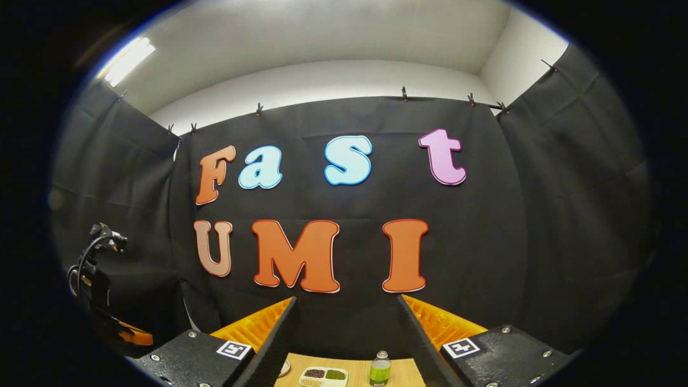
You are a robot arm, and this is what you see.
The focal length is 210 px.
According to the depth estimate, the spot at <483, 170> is 27.6 inches from the camera.
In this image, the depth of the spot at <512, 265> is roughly 21.3 inches.
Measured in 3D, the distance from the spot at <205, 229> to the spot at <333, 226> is 22.8 inches.
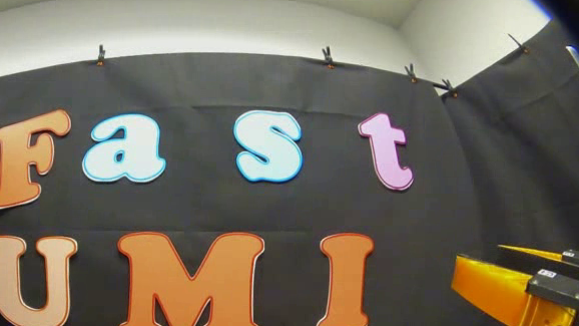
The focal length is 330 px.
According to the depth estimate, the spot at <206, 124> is 34.9 inches from the camera.
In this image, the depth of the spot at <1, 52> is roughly 35.0 inches.
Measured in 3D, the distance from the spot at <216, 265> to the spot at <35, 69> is 39.9 inches.
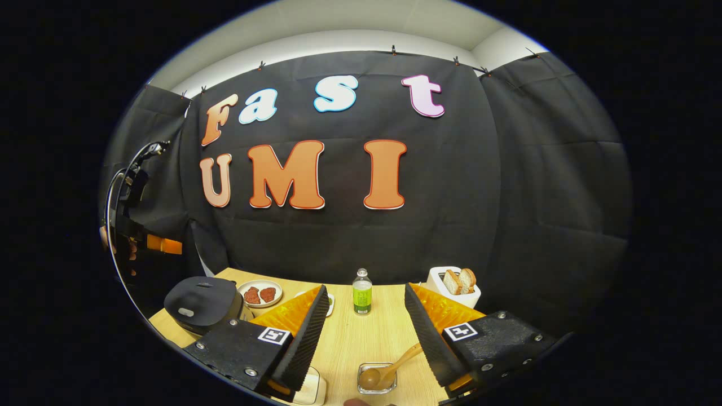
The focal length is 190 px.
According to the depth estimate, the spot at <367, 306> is 19.3 inches from the camera.
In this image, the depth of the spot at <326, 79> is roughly 23.0 inches.
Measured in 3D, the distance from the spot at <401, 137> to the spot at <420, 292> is 25.8 inches.
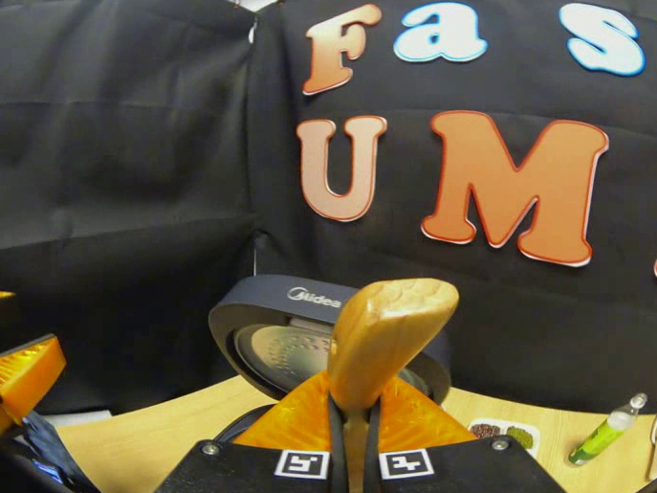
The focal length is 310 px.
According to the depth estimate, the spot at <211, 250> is 37.0 inches from the camera.
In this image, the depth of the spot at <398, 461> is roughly 2.5 inches.
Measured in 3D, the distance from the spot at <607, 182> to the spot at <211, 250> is 41.7 inches.
